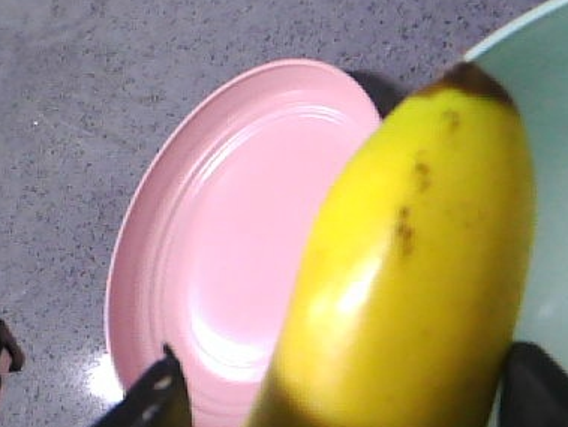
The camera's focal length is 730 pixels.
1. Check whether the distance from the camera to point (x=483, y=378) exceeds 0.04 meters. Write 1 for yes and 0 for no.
1
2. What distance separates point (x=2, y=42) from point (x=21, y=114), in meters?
0.150 meters.
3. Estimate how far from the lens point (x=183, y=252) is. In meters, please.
0.429 meters.
